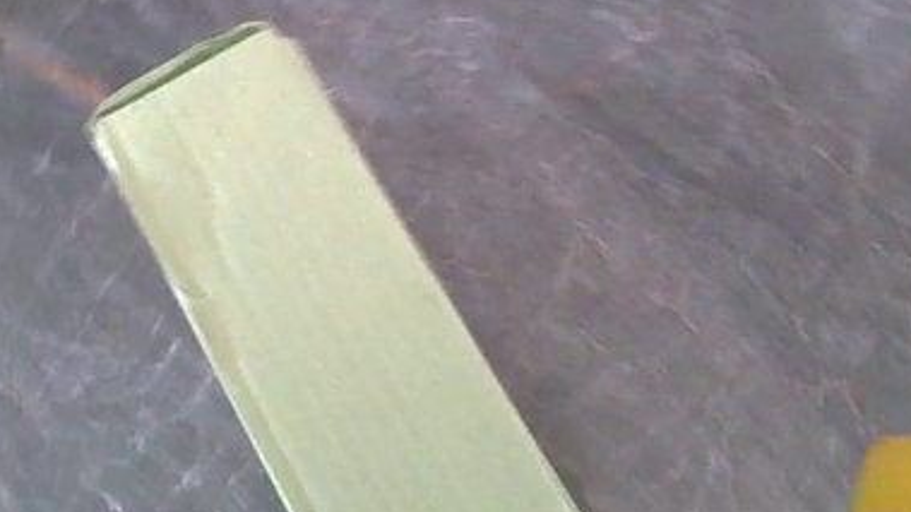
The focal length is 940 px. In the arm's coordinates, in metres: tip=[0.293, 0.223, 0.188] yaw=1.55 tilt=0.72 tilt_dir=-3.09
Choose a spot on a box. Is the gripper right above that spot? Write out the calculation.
Box: pixel (354, 383)
Spot straight below the gripper: (403, 445)
Error right in the picture ≈ -0.008 m
Error up in the picture ≈ 0.010 m
Picture right, in the arm's axes = (cos(yaw), sin(yaw)) = (cos(1.55), sin(1.55)) = (0.021, 1.000)
Picture up, in the arm's axes = (-sin(yaw), cos(yaw)) = (-1.000, 0.021)
Move = error right * picture right + error up * picture up = -0.008 * (0.021, 1.000) + 0.010 * (-1.000, 0.021) = (-0.010, -0.008) m
New position = tip + move = (0.293, 0.223) + (-0.010, -0.008) = (0.283, 0.215) m
Length of the move = sqrt((-0.010)^2 + (-0.008)^2) = 0.013 m
Lined up (within 0.02 m)? 0.013 < 0.02, so yes
